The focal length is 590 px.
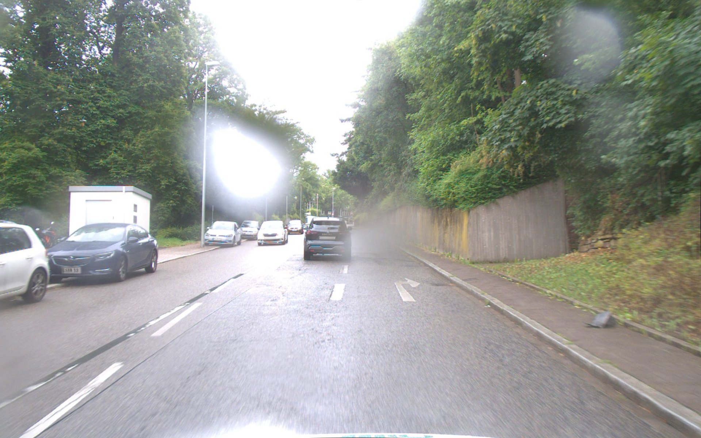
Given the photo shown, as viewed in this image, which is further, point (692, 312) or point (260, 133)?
point (260, 133)

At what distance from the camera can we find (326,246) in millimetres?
21624

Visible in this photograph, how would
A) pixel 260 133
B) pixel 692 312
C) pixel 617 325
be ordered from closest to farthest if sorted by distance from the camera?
pixel 692 312, pixel 617 325, pixel 260 133

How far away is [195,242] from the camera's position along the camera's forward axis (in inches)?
1528

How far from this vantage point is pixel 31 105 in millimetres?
34986

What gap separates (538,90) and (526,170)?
528 centimetres

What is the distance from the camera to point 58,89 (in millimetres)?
33055

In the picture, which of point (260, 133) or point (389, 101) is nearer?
point (389, 101)

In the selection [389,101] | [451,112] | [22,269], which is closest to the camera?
[22,269]

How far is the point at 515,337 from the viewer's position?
791 centimetres

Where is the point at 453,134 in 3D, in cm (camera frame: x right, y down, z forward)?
(382, -304, 2310)

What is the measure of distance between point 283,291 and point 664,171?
26.9ft

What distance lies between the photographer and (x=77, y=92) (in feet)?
113

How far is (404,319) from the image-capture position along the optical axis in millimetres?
9131

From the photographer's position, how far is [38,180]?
106 feet

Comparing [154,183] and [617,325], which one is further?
[154,183]

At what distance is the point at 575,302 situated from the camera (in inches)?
392

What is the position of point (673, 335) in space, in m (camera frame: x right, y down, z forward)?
(3.75, 1.35, 6.96)

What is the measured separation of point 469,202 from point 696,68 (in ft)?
37.0

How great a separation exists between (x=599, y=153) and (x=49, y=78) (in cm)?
3000

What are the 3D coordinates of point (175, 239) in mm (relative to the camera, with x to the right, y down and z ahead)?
(-11528, 1472, 37578)

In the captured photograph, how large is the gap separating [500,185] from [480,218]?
1271 mm

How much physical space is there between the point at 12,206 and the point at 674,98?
32712mm
